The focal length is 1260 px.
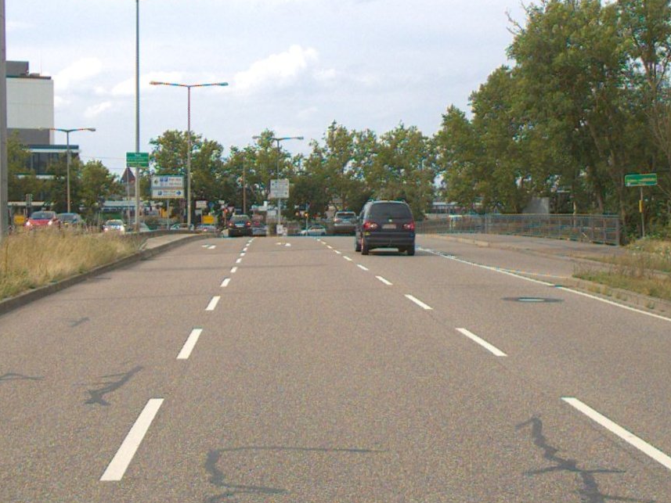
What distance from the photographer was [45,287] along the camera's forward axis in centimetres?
2354

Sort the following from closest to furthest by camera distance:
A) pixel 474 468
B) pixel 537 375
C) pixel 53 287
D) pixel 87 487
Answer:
pixel 87 487 → pixel 474 468 → pixel 537 375 → pixel 53 287

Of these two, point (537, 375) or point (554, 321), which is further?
point (554, 321)

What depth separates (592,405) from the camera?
985 cm

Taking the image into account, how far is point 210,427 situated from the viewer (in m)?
8.96

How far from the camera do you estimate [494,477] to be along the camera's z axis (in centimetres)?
728

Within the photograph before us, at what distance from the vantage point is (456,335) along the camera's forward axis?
15.1 metres

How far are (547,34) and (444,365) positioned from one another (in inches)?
1446

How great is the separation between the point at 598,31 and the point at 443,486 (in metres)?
38.7

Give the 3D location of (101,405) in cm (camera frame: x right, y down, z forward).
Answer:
(-184, 115, 992)

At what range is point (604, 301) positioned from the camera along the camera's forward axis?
21.3 metres

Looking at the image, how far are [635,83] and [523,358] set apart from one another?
37178 mm

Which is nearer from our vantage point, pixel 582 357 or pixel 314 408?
pixel 314 408

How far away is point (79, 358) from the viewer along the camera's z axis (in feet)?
43.4

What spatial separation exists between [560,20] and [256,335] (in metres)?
34.3

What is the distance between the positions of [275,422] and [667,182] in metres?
40.7

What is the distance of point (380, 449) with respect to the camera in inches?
317

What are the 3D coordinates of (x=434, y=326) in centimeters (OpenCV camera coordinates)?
(127, 92, 1633)

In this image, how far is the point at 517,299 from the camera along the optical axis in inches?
847

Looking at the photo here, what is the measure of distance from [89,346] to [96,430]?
577cm

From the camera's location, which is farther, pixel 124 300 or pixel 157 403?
pixel 124 300

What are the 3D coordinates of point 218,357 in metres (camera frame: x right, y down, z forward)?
(-1.22, 1.04, 13.17)

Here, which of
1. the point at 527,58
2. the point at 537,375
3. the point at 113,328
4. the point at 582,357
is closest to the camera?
the point at 537,375
